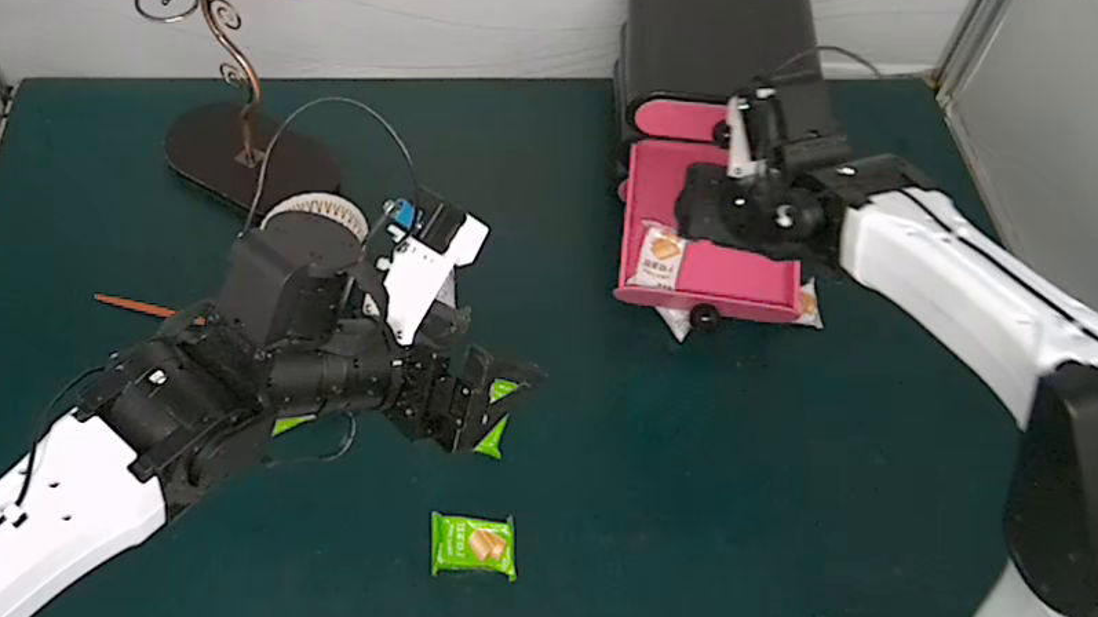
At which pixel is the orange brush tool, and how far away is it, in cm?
(178, 316), 57.7 cm
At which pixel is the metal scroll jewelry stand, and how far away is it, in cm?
(244, 150), 114.0 cm
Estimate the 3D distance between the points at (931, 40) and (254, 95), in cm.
83.1
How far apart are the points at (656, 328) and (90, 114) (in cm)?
70.5
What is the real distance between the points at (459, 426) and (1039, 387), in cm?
31.1
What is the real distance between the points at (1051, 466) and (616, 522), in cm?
47.3
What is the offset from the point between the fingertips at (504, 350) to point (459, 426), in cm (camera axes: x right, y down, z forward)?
-3.4, 3.0, -9.1
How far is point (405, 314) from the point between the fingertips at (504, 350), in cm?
10.7
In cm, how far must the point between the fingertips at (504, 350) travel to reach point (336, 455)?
13.9
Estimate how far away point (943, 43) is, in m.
1.243
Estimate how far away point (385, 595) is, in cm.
85.6
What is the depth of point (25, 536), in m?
0.471
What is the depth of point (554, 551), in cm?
87.1
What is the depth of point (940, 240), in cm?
60.2
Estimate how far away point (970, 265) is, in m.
0.577
